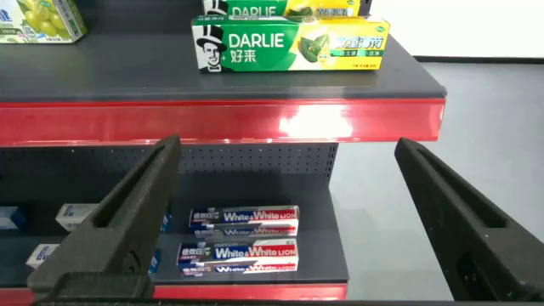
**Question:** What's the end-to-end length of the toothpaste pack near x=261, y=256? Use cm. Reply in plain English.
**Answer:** Somewhere around 22.8 centimetres.

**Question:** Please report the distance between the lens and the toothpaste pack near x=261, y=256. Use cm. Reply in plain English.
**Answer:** 53.4 centimetres, roughly.

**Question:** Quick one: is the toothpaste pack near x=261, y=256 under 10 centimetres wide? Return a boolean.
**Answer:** true

